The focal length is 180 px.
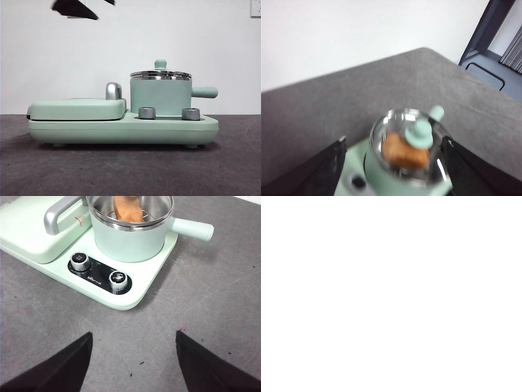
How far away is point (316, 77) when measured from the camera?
60.8 cm

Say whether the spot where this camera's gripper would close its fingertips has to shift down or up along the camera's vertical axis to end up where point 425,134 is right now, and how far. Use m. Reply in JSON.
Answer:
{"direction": "down", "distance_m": 0.029}

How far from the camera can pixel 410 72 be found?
30.19 inches

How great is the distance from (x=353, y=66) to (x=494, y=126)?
0.545 metres

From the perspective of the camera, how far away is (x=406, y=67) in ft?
2.578

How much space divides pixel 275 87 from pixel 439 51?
0.905 metres

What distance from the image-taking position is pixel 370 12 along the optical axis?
608mm

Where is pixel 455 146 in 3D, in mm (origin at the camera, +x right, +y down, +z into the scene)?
(34, 27, 103)

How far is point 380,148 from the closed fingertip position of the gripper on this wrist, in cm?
20.3

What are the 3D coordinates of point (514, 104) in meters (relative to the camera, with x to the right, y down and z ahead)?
(0.492, 0.026, 0.765)

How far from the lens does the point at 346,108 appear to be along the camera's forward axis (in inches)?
21.12

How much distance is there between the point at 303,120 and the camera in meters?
0.475

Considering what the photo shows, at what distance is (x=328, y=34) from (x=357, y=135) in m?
0.309

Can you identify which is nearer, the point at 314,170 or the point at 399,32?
the point at 314,170

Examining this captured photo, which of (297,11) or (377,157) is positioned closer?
(377,157)

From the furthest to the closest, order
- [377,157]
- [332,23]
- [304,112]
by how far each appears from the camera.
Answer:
1. [332,23]
2. [304,112]
3. [377,157]

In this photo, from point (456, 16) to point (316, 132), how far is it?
95.1cm

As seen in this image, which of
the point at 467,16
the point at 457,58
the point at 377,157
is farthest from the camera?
the point at 457,58

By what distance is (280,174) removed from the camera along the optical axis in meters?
0.369

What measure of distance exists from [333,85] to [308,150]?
0.239 metres

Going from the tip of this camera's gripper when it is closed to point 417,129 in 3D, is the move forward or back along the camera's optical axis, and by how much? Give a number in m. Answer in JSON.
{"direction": "forward", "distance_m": 0.173}

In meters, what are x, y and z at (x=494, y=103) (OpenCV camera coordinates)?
(0.396, 0.021, 0.739)

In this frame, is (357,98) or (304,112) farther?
(357,98)

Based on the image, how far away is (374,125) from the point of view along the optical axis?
0.334 metres

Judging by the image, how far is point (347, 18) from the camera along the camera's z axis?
1.837 ft

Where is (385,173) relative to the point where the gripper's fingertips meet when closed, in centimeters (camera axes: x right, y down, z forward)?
(-1.4, 8.5, 16.0)

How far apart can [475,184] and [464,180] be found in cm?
1.1
